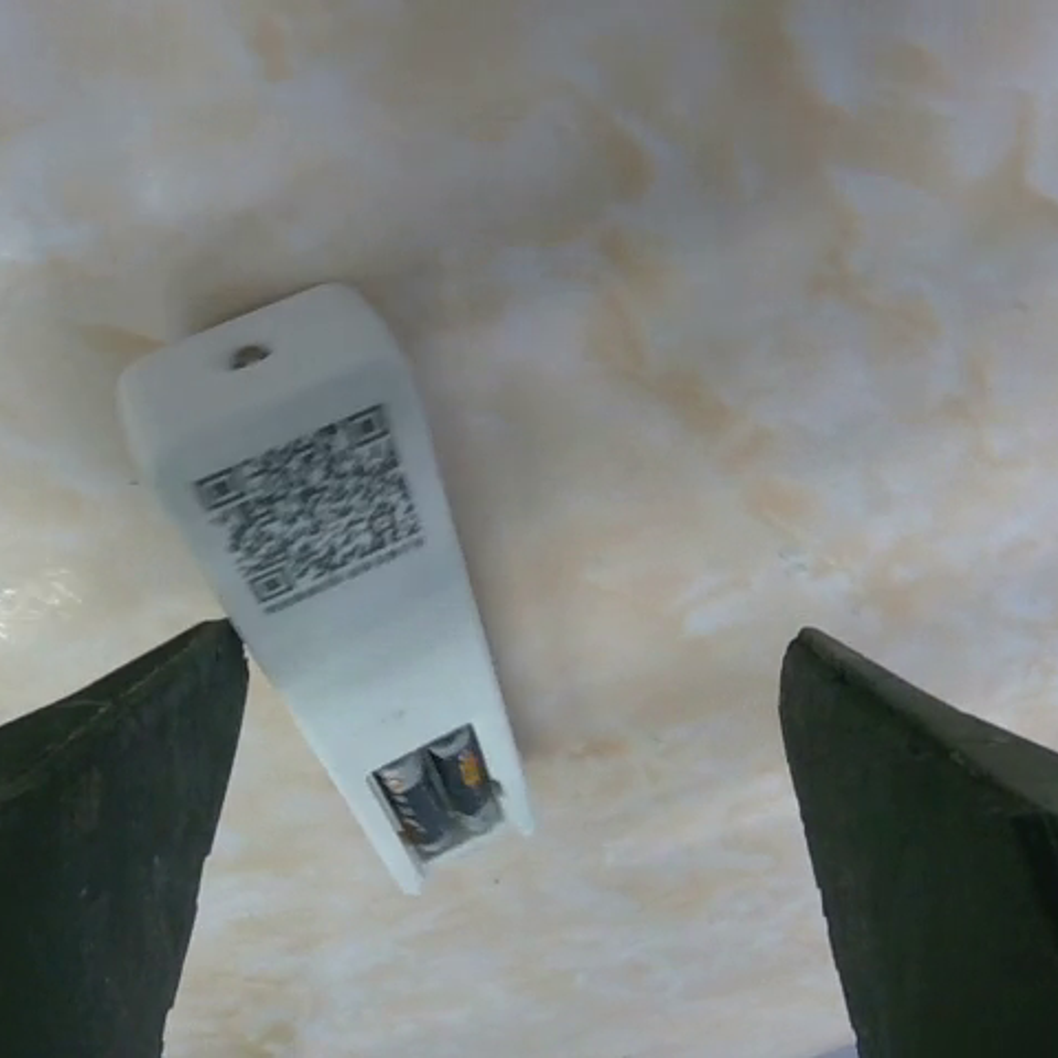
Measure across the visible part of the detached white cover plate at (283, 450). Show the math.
Real span ≈ 3.4 cm
Opposite edges: (247, 642), (455, 534)
Span in pixels = √((455 − 247)² + (642 − 534)²) = 234 px
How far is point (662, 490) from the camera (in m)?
0.174
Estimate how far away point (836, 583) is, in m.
0.209
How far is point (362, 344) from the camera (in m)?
0.118
